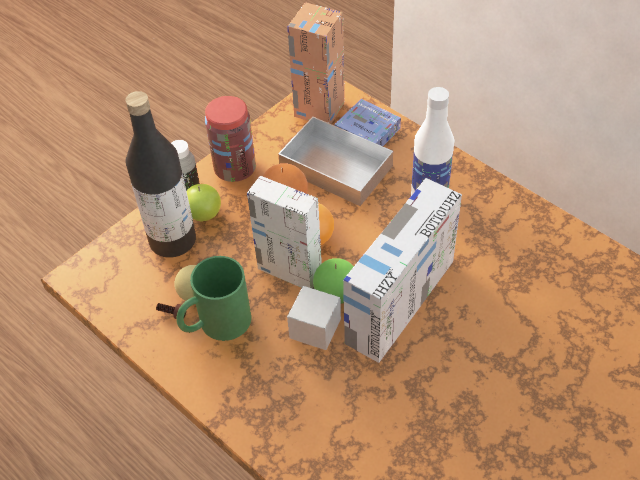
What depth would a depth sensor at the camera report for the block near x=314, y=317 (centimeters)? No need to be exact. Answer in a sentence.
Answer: The distance between the camera and the block near x=314, y=317 comes out to 129 cm.
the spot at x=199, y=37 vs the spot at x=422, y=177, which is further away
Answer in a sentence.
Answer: Of the spot at x=199, y=37 and the spot at x=422, y=177, the one with the larger depth is the spot at x=199, y=37.
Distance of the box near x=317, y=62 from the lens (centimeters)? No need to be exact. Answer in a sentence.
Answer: The box near x=317, y=62 appears at a camera distance of 150 cm.
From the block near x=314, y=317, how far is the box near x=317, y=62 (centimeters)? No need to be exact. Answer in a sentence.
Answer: Going straight from the block near x=314, y=317 to the box near x=317, y=62 covers 45 cm.
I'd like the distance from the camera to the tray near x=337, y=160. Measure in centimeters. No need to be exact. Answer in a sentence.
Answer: The photo places the tray near x=337, y=160 at a depth of 156 cm.
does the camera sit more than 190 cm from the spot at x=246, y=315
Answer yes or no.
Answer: no
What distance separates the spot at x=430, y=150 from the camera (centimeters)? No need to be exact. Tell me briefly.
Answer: The depth of the spot at x=430, y=150 is 137 cm.
